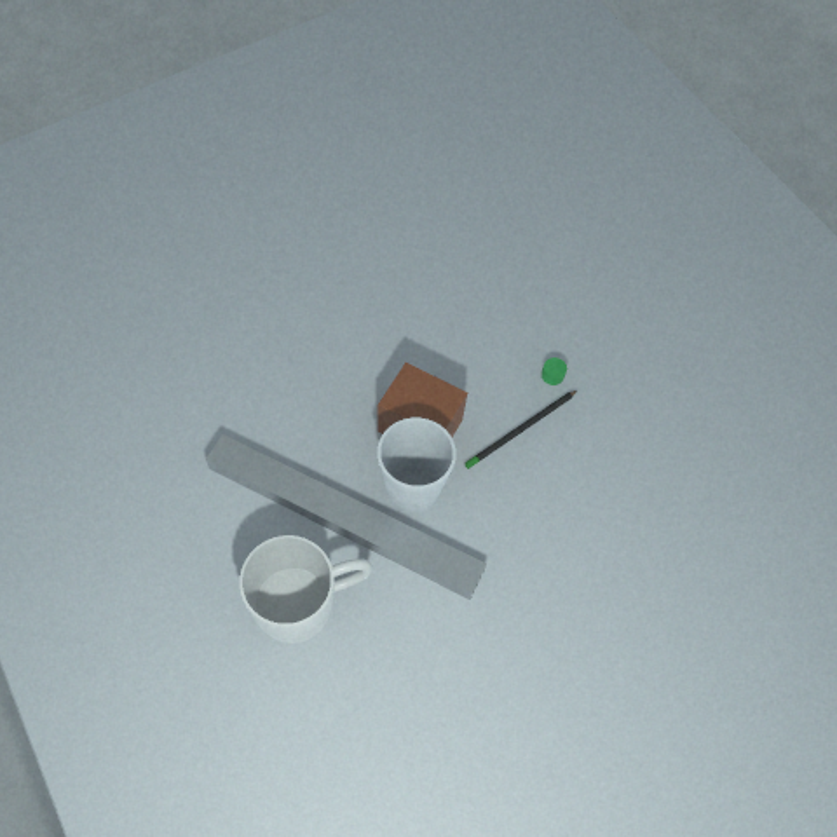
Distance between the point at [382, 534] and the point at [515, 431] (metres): 0.178
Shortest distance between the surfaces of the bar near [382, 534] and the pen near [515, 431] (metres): 0.088
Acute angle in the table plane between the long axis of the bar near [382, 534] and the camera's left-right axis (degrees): 26
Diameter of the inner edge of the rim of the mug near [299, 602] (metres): 0.076
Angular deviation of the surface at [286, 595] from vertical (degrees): 90
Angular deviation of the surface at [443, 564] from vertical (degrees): 90
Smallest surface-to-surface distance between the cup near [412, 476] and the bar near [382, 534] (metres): 0.014
